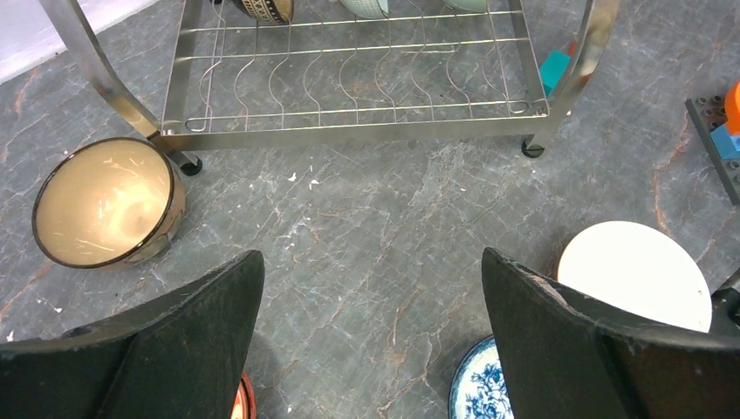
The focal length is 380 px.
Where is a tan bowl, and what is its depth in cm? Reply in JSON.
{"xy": [109, 207], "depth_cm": 38.8}
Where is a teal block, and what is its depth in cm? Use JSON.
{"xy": [556, 57], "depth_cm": 42.4}
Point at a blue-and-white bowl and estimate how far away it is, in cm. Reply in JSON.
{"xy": [479, 393], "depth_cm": 31.7}
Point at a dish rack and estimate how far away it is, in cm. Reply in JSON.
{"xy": [335, 78], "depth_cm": 45.9}
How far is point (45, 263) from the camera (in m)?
0.39
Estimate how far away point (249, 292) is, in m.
0.13
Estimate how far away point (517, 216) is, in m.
0.39
